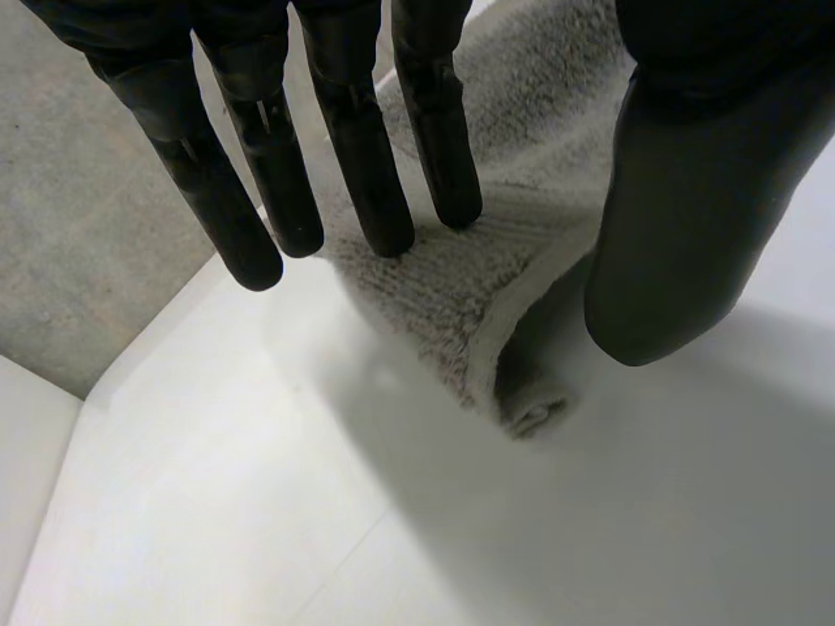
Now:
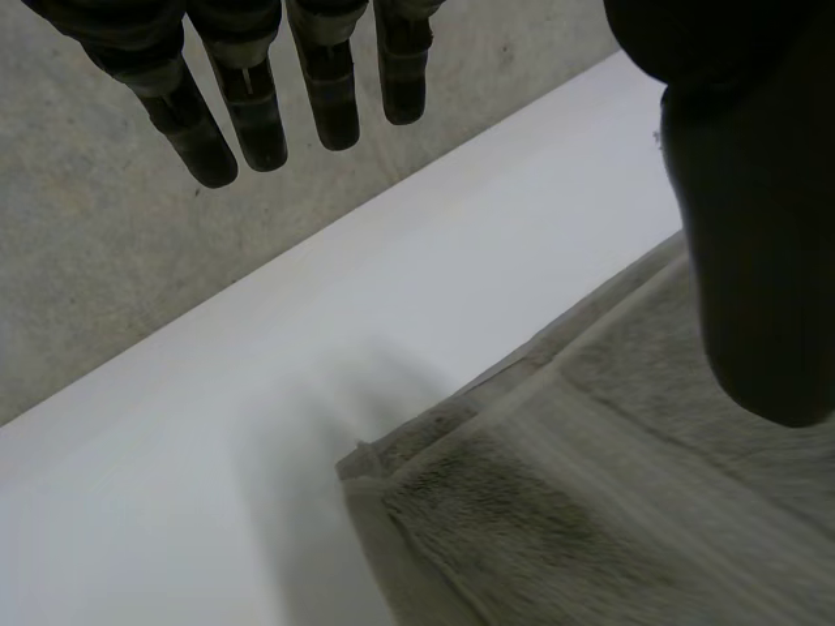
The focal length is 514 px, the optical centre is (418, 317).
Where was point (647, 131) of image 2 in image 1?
out of view
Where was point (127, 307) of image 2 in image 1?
[195, 226]
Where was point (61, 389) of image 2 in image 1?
[165, 306]
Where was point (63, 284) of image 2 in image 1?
[140, 217]
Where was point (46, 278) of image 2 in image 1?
[126, 214]
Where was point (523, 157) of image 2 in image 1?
out of view
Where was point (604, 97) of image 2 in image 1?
out of view
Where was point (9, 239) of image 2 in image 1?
[89, 186]
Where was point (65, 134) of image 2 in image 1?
[104, 83]
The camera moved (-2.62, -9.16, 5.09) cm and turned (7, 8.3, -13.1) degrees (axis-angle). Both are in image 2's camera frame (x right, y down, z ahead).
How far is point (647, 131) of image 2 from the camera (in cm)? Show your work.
In image 1: out of view, so can't triangulate
Depth: about 43.7 cm
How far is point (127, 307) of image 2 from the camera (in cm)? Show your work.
In image 1: (195, 226)
Lens distortion: small
With the camera's turn undone = (195, 226) rotated by (-7, -8.3, 13.1) degrees = (128, 226)
Shift in y = 226 - 307 = -81 px
Pixels from centre = 226 - 317 = -91 px
Depth = (focal length * move down - pixels from centre * move ahead) / shift = (514 * (-9.16) - (-91) * 5.09) / (-81) = (-4708.24 - (-463.19)) / (-81) = -4245.05 / (-81) = 52.4 cm
